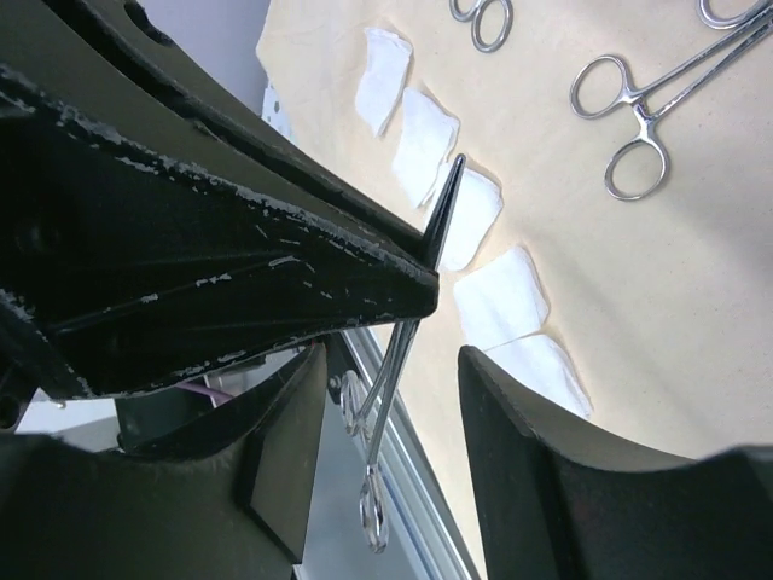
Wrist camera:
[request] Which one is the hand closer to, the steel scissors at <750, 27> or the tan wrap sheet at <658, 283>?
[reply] the tan wrap sheet
